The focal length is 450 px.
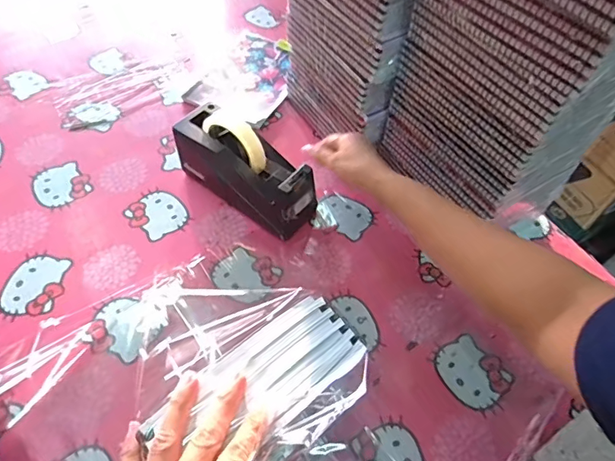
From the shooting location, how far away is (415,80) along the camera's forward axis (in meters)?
0.541

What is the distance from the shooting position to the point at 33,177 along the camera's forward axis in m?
0.660

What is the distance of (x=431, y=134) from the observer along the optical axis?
1.840 feet

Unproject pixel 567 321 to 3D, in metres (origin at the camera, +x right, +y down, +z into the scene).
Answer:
(0.204, 0.070, 0.359)

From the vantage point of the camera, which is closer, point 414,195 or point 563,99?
point 563,99

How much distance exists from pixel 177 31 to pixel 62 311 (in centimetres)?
59.3

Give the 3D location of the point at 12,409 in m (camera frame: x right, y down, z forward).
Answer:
(-0.309, 0.187, 0.487)

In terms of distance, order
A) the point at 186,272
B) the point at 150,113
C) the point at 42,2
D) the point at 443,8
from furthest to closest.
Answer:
the point at 42,2, the point at 150,113, the point at 186,272, the point at 443,8

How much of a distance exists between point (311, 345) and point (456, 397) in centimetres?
26.1

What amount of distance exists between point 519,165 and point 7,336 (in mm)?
598

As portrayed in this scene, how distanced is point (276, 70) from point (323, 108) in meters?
0.191

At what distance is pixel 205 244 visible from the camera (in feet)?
2.006

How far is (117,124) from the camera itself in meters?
0.729

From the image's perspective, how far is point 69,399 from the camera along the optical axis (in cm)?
49.8

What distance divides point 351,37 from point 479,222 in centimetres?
28.3

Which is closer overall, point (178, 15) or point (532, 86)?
point (532, 86)

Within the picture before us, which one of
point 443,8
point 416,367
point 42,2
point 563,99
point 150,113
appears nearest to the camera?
point 563,99

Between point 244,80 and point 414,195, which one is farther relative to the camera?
point 244,80

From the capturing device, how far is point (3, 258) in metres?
0.585

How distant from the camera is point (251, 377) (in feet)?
1.064

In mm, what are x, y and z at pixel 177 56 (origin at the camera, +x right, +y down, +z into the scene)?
(-243, -326, 834)

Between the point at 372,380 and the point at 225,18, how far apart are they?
75.1 centimetres

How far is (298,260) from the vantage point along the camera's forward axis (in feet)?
1.991
